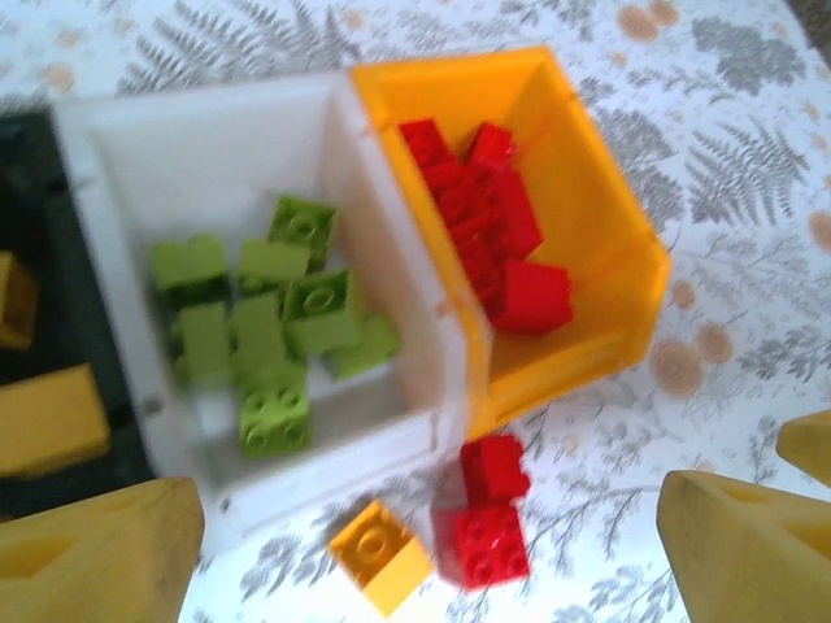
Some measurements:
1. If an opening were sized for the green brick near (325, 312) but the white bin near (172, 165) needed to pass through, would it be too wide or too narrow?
Too narrow
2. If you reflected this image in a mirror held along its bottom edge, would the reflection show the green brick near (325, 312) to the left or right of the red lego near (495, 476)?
Left
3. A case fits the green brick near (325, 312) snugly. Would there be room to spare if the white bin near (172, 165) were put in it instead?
No
